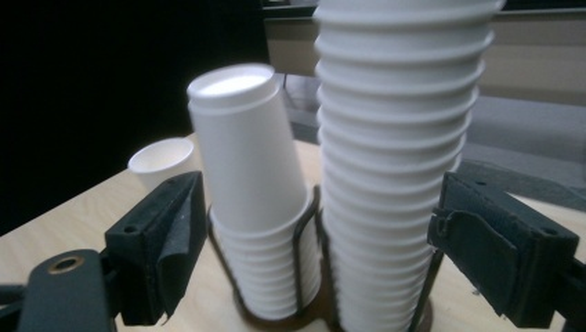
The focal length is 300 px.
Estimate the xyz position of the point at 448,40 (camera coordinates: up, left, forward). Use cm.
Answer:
(5.2, -6.5, 12.5)

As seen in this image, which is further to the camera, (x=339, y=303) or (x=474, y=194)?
(x=339, y=303)

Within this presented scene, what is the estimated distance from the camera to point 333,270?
0.24 metres

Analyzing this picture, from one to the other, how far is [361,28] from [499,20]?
1.40 meters

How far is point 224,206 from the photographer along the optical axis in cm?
22.9

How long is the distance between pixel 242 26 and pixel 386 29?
1.31m

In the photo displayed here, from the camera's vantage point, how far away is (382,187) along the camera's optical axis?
166mm

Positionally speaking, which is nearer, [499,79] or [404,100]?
[404,100]

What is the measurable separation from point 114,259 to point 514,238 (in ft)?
0.29

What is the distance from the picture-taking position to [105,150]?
86.1 cm

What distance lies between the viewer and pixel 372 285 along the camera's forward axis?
220 millimetres

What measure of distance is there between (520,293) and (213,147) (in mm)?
179

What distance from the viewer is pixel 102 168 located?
0.86 meters

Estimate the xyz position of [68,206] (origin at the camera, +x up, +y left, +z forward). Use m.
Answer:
(-0.073, 0.398, 0.530)

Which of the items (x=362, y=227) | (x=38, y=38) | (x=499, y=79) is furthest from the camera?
(x=499, y=79)

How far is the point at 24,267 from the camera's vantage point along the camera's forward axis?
1.376ft

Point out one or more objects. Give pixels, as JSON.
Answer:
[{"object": "single cup", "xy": [162, 161]}]

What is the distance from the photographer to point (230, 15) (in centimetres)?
122.0
